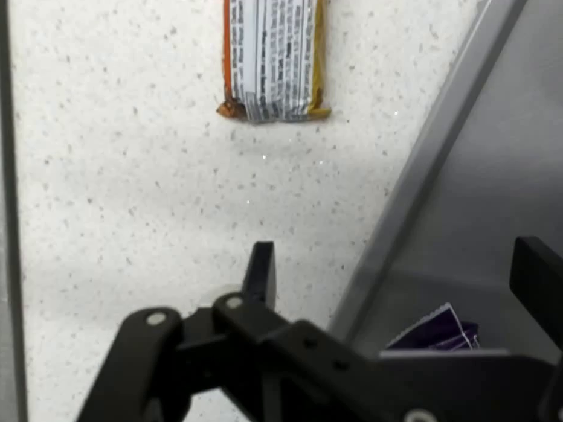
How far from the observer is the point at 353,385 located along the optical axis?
0.250ft

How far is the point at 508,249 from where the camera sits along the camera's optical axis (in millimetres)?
220

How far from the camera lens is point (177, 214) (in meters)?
0.232

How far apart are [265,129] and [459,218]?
0.106 meters

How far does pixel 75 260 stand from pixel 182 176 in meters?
0.079

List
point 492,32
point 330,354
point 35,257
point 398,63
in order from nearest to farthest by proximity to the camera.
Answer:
point 330,354, point 492,32, point 398,63, point 35,257

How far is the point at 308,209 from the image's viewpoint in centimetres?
22.5

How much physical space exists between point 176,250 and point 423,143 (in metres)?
0.138

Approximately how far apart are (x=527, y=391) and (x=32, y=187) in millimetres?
236

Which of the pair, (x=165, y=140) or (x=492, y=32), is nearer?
(x=492, y=32)

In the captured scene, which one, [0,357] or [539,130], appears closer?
[539,130]

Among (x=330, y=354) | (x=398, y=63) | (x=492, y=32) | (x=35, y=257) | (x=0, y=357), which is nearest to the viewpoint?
(x=330, y=354)

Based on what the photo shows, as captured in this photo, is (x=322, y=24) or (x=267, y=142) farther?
(x=267, y=142)

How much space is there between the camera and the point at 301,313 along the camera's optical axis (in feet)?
0.809

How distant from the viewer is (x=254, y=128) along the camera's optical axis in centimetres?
21.3

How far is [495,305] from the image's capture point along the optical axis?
231 millimetres

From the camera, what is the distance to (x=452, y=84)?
182mm

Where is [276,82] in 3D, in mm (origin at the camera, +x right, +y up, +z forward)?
(-2, 53, 180)

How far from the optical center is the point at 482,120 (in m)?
0.199

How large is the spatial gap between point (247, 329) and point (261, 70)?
114mm

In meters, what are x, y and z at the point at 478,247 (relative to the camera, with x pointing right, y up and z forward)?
(0.101, -0.019, 0.221)

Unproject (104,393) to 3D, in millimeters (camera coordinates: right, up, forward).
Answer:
(-33, -34, 85)

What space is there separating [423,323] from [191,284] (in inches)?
4.96
